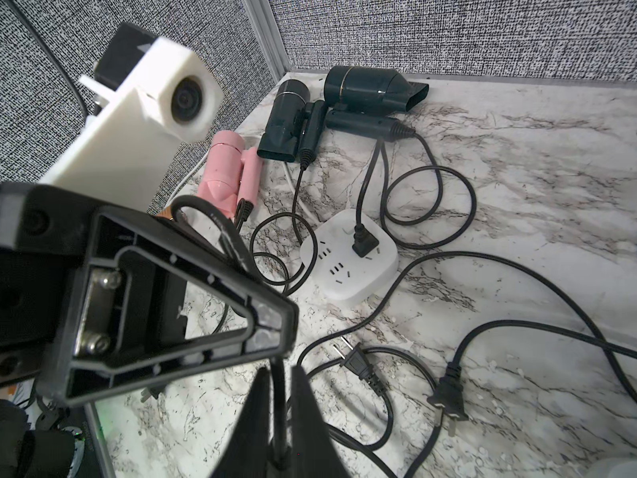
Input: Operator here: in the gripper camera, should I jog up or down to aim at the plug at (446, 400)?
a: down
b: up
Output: a
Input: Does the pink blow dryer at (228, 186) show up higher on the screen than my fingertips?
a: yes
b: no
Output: a
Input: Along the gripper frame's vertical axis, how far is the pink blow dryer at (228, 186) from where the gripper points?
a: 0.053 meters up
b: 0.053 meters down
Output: b
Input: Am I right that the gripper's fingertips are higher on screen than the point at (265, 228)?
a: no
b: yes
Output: a
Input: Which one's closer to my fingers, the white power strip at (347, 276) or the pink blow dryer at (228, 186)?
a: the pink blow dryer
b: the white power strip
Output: b
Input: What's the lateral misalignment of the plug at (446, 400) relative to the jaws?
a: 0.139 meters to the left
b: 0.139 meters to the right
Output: b
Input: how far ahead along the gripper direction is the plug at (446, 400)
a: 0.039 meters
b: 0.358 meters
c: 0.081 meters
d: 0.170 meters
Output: c
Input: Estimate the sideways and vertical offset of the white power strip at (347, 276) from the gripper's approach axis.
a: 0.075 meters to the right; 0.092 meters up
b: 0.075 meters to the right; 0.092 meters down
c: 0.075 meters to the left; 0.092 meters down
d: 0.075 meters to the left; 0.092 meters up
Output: b
